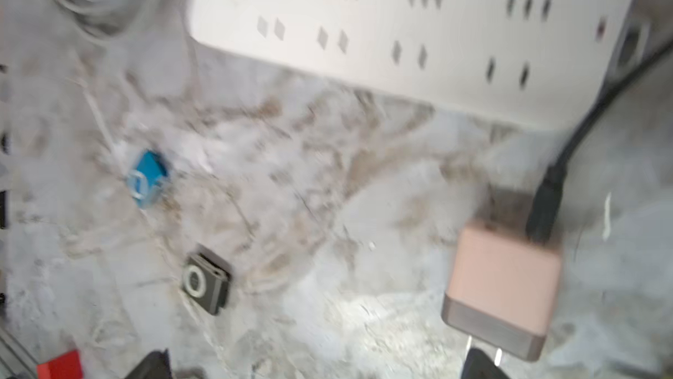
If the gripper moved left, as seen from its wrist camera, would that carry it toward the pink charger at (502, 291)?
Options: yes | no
no
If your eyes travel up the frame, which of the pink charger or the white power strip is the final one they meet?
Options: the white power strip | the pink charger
the white power strip
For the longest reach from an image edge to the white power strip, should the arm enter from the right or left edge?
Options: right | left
left
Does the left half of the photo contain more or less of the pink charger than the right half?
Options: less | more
less
